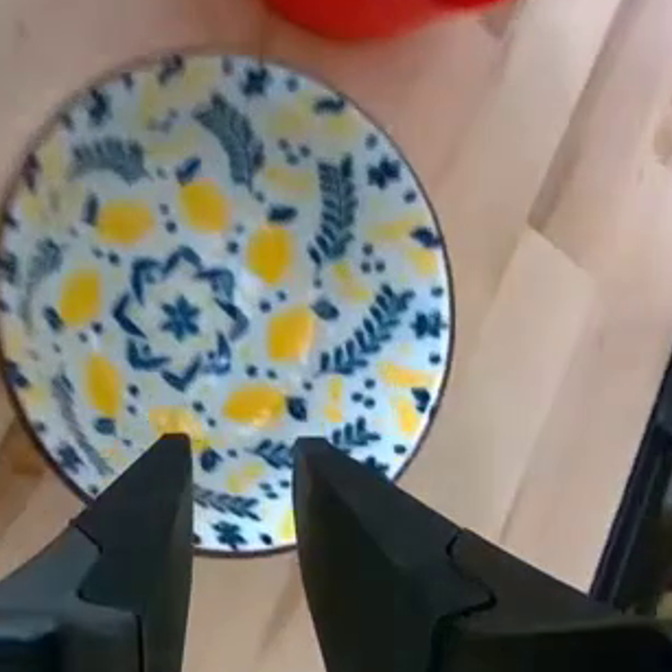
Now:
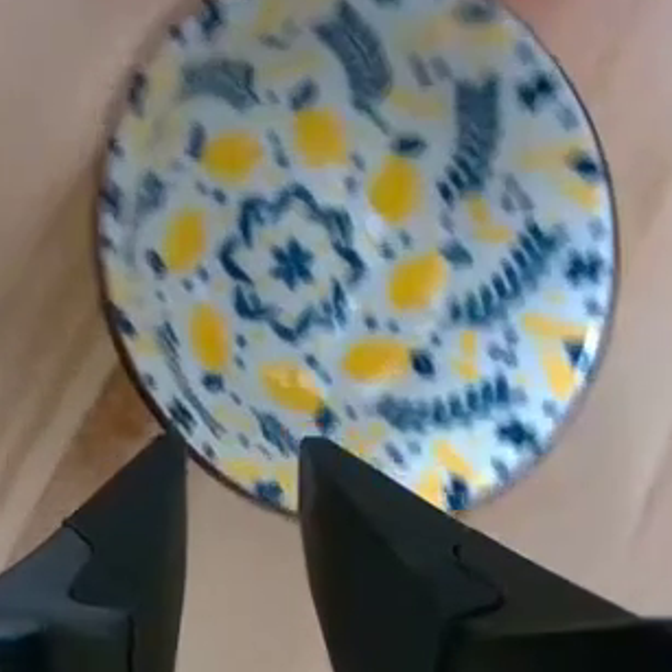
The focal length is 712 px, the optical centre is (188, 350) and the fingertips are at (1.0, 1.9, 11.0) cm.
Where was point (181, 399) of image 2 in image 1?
[73, 444]
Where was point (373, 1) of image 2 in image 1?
[243, 93]
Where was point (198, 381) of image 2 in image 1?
[91, 427]
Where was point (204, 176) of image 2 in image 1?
[99, 240]
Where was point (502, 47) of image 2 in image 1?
[353, 134]
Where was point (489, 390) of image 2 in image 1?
[350, 431]
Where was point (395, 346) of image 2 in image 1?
[271, 392]
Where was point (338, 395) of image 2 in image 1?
[220, 436]
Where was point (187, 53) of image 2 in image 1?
[76, 137]
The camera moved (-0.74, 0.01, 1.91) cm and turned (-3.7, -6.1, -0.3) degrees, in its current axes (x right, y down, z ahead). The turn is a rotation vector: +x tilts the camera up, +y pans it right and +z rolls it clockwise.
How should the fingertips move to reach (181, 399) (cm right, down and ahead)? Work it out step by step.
In image 1: (73, 444)
Lens distortion: small
Without the rotation = (73, 444) rotated by (3.7, 6.1, 0.3) degrees = (150, 396)
Disparity in x = 150 - 181 = -31 px
Pixels from centre = 150 - 188 = -38 px
Depth = (focal length * move right - pixels from centre * move ahead) / disparity = (712 * (-0.74) - (-38) * 1.91) / (-31) = (-526.88 - (-72.58)) / (-31) = -454.3 / (-31) = 14.7 cm
Right of the camera = (x - centre x) * depth / focal length = (181 - 188) * 14.7 / 712 = -0.1 cm
Down from the camera = (y - centre y) * depth / focal length = (399 - 350) * 14.7 / 712 = 1.0 cm
From the fingertips = (right, down, depth) - fingertips = (-0.1, 1.0, 14.7) - (1.0, 1.9, 11.0) = (-1.1, -0.9, 3.7) cm
Between the fingers? no
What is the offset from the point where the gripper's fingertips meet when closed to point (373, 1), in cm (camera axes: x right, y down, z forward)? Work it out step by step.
In image 1: (243, 93)
Lens distortion: small
Without the rotation = (243, 93) rotated by (3.7, 6.1, 0.3) degrees = (324, 36)
Disparity in x = 324 - 373 = -49 px
Pixels from centre = 324 - 188 = 136 px
Depth = (focal length * move right - pixels from centre * move ahead) / disparity = (712 * (-0.74) - 136 * 1.91) / (-49) = (-526.88 - 259.76) / (-49) = -786.64 / (-49) = 16.1 cm
Right of the camera = (x - centre x) * depth / focal length = (373 - 188) * 16.1 / 712 = 4.2 cm
Down from the camera = (y - centre y) * depth / focal length = (1 - 350) * 16.1 / 712 = -7.9 cm
From the fingertips = (right, down, depth) - fingertips = (4.2, -7.9, 16.1) - (1.0, 1.9, 11.0) = (3.2, -9.8, 5.1) cm
Between the fingers? no
